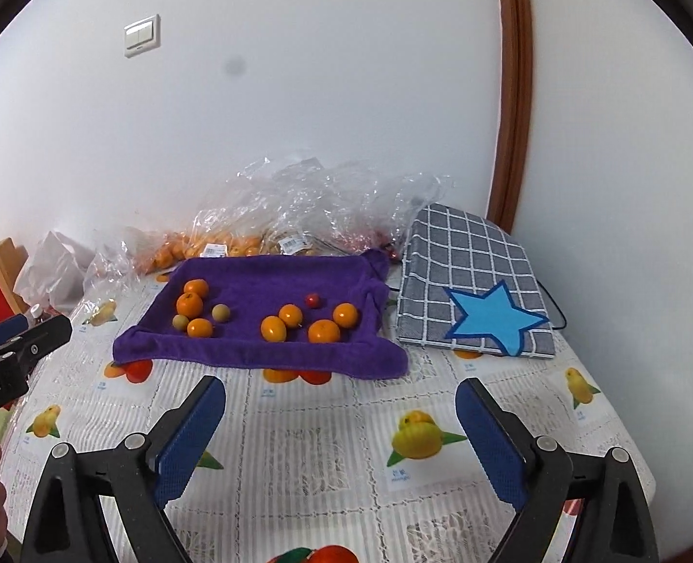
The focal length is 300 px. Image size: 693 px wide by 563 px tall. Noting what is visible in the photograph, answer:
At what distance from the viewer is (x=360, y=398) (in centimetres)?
31.2

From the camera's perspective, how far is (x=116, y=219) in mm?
576

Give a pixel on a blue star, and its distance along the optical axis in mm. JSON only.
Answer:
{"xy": [495, 316], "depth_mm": 394}

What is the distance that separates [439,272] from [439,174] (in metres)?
0.29

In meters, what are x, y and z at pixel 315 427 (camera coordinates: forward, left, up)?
(0.279, 0.032, -0.149)

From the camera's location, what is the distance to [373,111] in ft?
1.79

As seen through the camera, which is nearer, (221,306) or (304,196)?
(221,306)

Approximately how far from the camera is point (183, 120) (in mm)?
496

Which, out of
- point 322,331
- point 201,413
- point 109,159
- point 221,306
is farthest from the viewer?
point 109,159

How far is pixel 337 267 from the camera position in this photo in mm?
501

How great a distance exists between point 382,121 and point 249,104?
0.28 meters

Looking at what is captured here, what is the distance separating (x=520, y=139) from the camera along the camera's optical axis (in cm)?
53.9

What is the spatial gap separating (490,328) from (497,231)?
0.26 meters

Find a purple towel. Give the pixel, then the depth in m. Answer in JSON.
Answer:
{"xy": [258, 276], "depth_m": 0.502}

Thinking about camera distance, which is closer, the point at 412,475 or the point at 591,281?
the point at 412,475

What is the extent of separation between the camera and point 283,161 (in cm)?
58.2

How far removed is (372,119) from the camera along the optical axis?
55.6cm

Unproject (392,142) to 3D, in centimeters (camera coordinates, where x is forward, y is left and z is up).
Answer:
(58.6, -9.9, 29.9)

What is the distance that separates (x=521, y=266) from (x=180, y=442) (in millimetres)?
551
